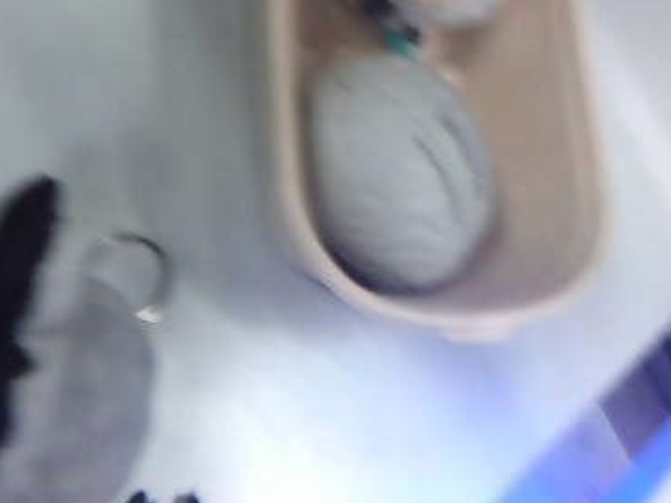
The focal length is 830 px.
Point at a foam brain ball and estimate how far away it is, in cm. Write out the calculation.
Location: (397, 152)
Edges: (391, 54), (411, 289)
Size in the image = √((411 − 391)² + (289 − 54)²) = 236 px
Physical size ≈ 7.0 cm
Distance from the camera = focal length × physical size ÷ size in the image = 830 × 7.0 ÷ 236 = 24.6 cm
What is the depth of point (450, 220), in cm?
23.8
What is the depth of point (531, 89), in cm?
28.2
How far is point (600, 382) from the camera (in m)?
0.303
